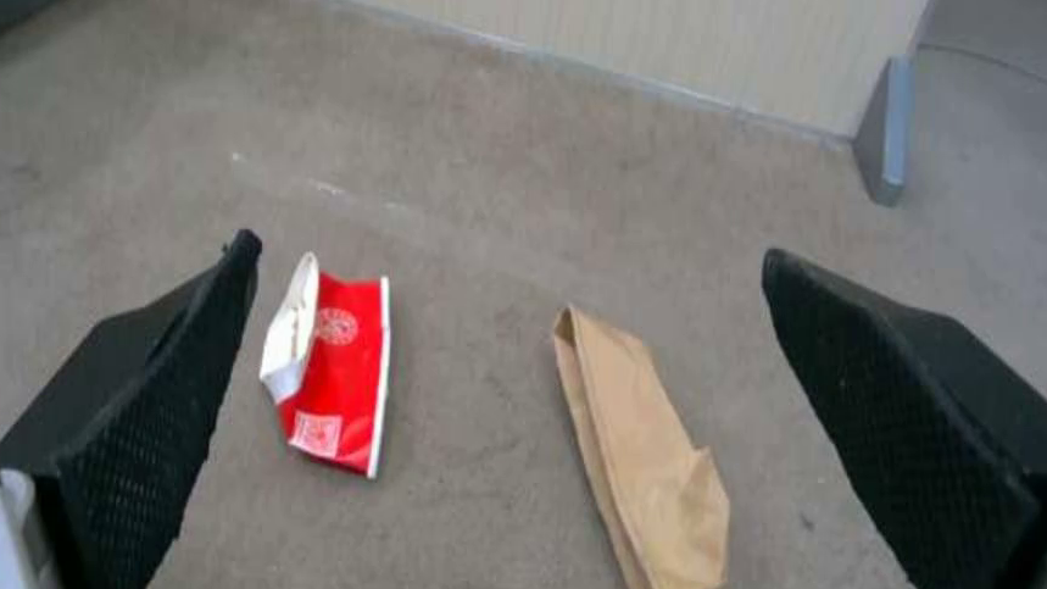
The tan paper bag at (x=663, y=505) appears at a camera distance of 41.6 centimetres.
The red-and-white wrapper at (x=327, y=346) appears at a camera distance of 50.3 centimetres.
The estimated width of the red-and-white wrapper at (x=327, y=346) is 10.4 centimetres.
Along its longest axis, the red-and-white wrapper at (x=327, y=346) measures 14.8 centimetres.
